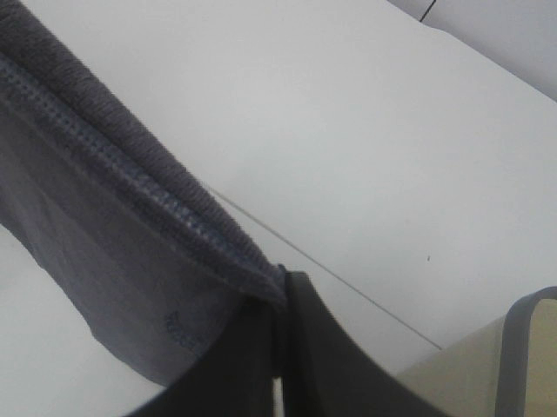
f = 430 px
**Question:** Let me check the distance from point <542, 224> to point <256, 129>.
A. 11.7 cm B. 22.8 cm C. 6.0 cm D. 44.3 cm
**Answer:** D

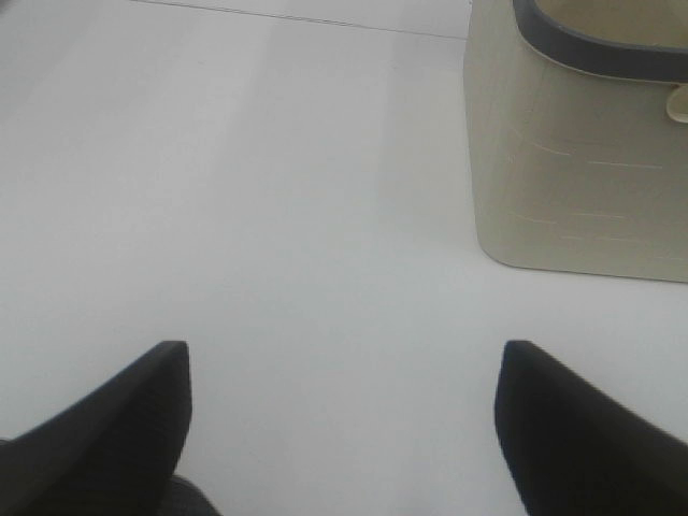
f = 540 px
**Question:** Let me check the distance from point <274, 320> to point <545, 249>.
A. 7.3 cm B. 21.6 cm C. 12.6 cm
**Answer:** B

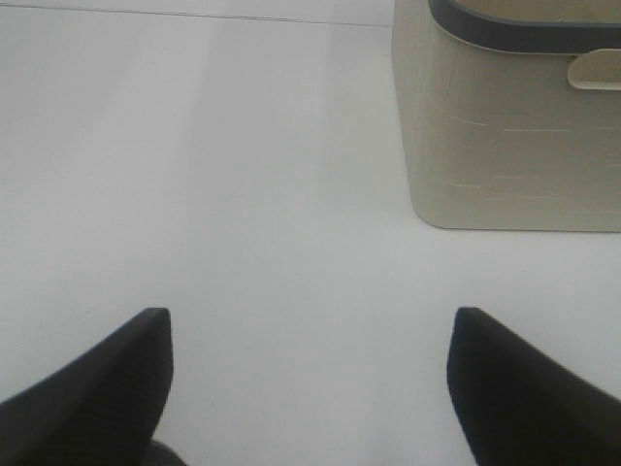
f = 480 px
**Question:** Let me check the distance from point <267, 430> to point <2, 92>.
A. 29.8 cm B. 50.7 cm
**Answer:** B

